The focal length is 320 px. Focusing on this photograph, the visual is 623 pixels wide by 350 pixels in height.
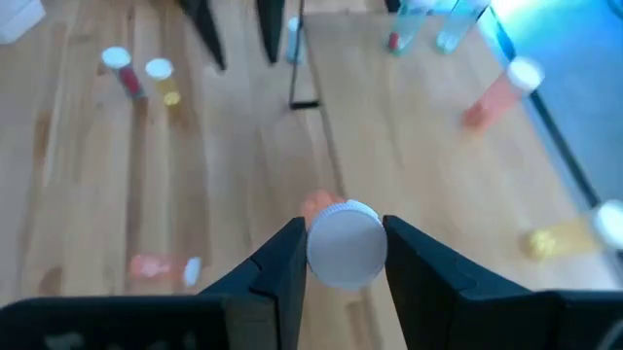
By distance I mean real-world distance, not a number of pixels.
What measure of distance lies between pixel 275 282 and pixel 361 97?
23.8 centimetres

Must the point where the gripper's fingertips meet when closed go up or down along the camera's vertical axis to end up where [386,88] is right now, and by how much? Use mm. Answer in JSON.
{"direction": "up", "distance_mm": 97}

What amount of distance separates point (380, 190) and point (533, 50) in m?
2.252

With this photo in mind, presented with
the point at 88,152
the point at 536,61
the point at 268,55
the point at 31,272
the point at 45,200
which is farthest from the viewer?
the point at 536,61

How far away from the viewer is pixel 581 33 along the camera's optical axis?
6.788ft

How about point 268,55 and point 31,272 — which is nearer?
point 268,55

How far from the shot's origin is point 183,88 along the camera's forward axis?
1.390 ft

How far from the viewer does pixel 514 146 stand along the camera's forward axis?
0.284 m

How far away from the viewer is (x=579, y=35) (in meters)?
2.055

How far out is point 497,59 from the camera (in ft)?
1.078

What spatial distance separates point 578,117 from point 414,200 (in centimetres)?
208.2

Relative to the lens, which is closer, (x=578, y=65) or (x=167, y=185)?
(x=167, y=185)

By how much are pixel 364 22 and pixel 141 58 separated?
312 millimetres

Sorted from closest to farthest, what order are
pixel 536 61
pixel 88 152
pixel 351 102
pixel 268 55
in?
pixel 268 55, pixel 351 102, pixel 88 152, pixel 536 61

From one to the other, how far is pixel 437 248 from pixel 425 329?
0.063ft

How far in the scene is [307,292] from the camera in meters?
0.343

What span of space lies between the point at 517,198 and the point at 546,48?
2261mm

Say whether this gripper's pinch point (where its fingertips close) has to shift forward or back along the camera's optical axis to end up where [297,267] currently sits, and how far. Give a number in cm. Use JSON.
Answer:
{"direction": "back", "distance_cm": 2.8}

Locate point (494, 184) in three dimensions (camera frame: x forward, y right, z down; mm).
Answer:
(263, 149, 7)

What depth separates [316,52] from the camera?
0.957 feet

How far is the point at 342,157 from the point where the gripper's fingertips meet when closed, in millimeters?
144

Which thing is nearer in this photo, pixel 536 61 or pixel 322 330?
pixel 322 330

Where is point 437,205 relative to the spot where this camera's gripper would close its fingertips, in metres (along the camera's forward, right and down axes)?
(0.137, 0.083, 0.005)

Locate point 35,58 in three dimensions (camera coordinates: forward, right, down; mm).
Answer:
(406, -366, -152)

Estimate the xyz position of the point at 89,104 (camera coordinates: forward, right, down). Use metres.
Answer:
(0.392, -0.287, -0.089)

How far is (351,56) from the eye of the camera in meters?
0.296

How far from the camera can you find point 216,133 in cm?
40.4
